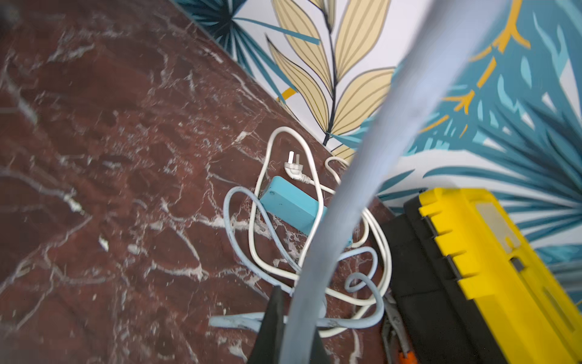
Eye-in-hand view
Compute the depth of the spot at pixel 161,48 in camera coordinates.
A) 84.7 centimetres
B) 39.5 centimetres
B) 39.5 centimetres

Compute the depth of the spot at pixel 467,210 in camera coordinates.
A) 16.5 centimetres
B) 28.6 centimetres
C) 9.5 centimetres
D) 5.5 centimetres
B) 28.6 centimetres

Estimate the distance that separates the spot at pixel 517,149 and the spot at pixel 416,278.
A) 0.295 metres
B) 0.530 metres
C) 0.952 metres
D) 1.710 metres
A) 0.295 metres

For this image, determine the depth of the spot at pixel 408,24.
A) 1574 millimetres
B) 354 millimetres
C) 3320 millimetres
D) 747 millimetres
B) 354 millimetres

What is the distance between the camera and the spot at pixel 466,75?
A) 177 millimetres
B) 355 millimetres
B) 355 millimetres

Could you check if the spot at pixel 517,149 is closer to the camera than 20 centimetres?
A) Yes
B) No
B) No

